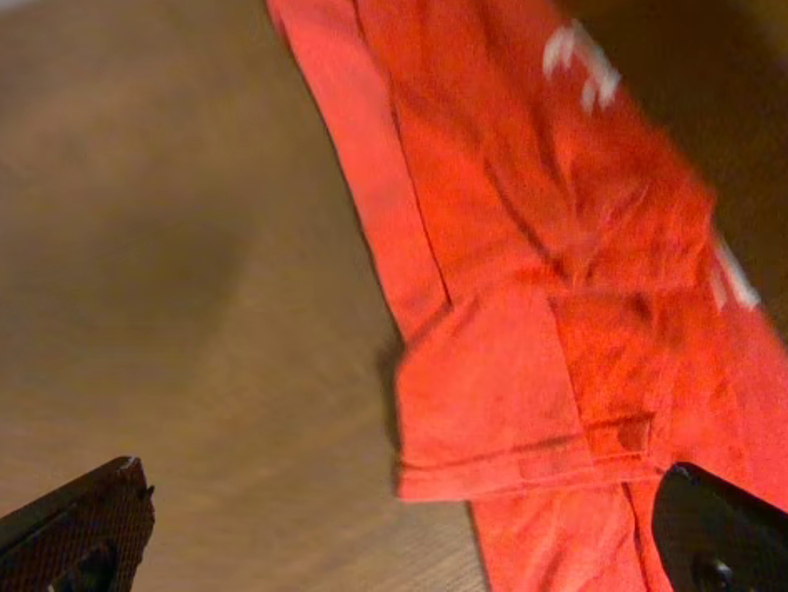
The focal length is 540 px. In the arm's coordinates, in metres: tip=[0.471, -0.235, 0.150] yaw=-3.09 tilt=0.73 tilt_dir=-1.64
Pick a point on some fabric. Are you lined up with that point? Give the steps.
Fabric: at (597, 367)
Spot straight below the gripper: (364, 466)
Offset right in the picture: about 0.112 m
Offset up in the picture: about 0.047 m
Picture right, in the arm's axes = (cos(yaw), sin(yaw)) = (cos(-3.09), sin(-3.09)) = (-0.999, -0.052)
Picture up, in the arm's axes = (-sin(yaw), cos(yaw)) = (0.052, -0.999)
Move = offset right * picture right + offset up * picture up = 0.112 * (-0.999, -0.052) + 0.047 * (0.052, -0.999) = (-0.109, -0.053) m
Target = tip + move = (0.471, -0.235) + (-0.109, -0.053) = (0.362, -0.288) m
Distance to move = sqrt((-0.109)^2 + (-0.053)^2) = 0.121 m
Lined up (within 0.02 m)? 0.121 >= 0.02, so no
